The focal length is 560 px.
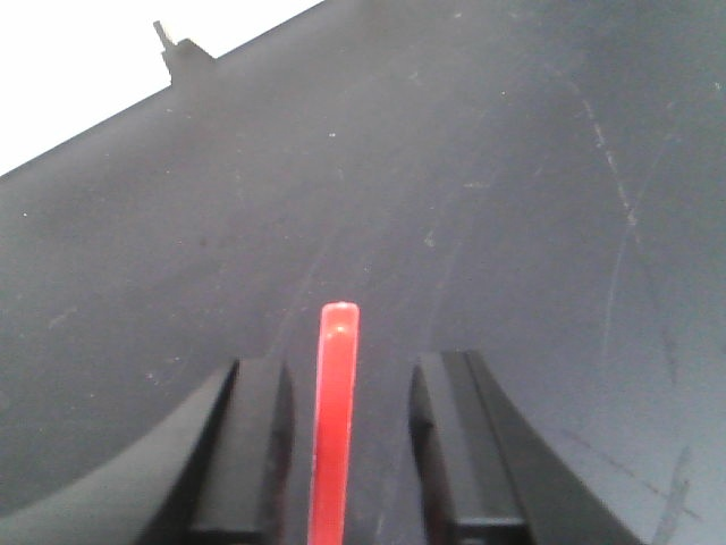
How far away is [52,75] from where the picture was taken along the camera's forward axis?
32.8 cm

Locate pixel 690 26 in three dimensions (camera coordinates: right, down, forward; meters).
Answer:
(0.198, -0.130, 0.326)

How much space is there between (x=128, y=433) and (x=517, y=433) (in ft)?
0.614

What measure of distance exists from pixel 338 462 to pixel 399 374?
0.115m

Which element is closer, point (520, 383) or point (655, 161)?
point (520, 383)

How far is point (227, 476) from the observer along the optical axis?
0.244ft

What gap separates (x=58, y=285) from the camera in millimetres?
291

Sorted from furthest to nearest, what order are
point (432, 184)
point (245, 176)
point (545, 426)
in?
point (245, 176)
point (432, 184)
point (545, 426)

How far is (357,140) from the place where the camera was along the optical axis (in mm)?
320

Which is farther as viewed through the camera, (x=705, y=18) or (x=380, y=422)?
(x=705, y=18)

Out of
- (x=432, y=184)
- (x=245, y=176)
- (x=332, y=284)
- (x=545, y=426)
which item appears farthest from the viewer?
(x=245, y=176)

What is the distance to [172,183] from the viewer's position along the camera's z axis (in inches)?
12.92

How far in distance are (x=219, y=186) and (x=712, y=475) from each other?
0.258 meters

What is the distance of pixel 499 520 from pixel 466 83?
301mm

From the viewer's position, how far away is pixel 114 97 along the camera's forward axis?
0.367m

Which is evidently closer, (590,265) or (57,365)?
(590,265)

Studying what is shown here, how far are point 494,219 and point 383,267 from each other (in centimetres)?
5.6

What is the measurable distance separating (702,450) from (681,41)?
24.1cm

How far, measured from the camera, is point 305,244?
0.900 feet

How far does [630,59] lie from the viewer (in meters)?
0.317

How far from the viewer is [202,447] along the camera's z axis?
0.080 m

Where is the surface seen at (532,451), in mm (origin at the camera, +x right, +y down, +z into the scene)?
(26, 29, 81)

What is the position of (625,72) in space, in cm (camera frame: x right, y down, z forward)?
(15.2, -9.8, 31.0)
